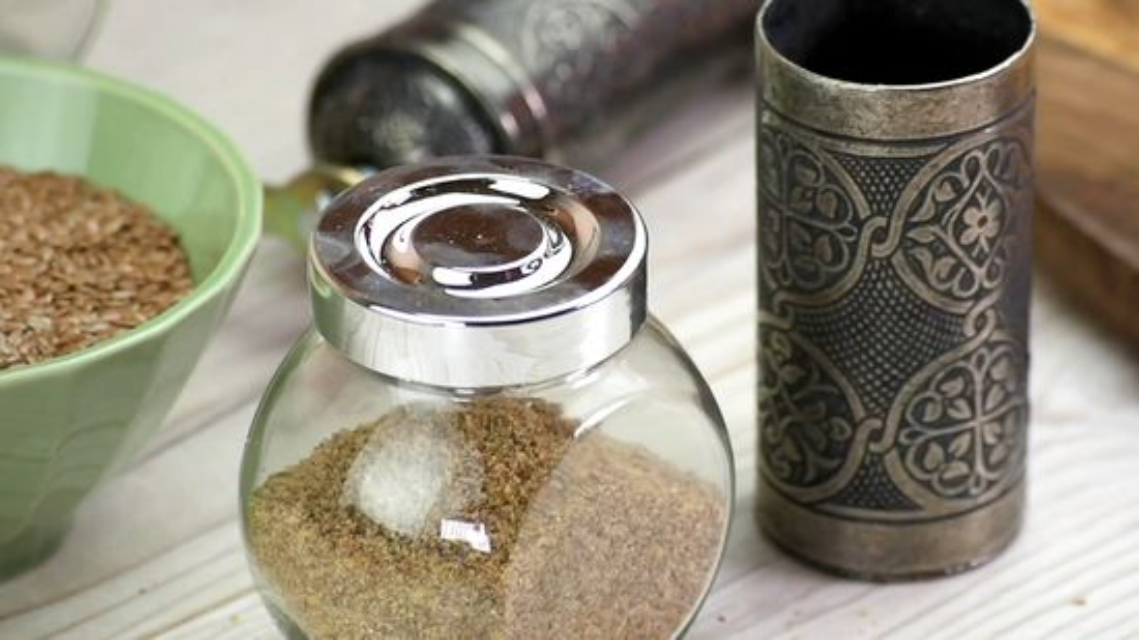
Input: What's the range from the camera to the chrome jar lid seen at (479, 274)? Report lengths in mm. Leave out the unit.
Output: 502
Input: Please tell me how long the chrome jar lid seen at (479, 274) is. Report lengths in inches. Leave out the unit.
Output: 1.9
